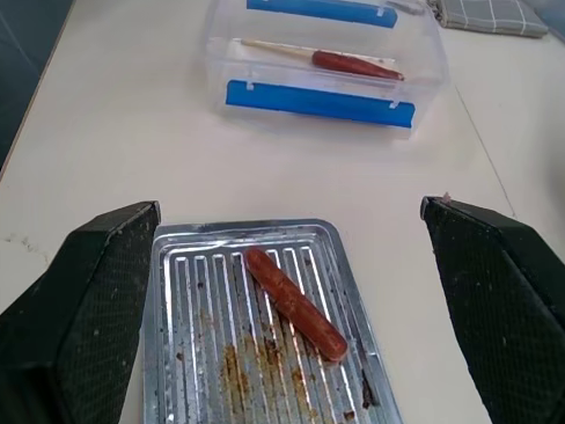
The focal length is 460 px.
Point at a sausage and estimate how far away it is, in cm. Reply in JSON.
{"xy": [291, 302], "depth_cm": 28.1}
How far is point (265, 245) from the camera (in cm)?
32.1
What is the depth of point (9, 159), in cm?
35.6
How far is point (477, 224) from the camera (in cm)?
7.9
